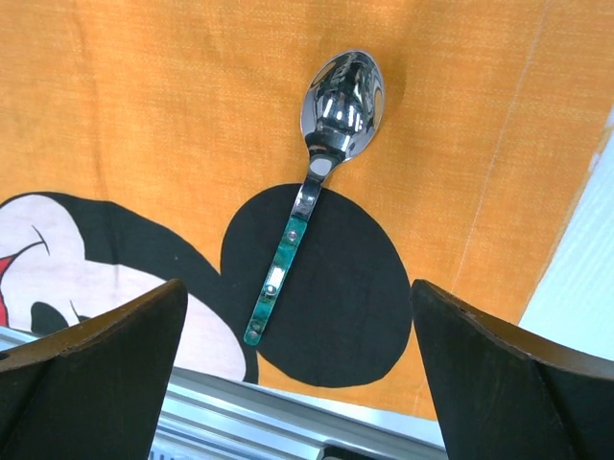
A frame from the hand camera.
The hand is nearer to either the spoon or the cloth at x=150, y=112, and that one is the spoon.
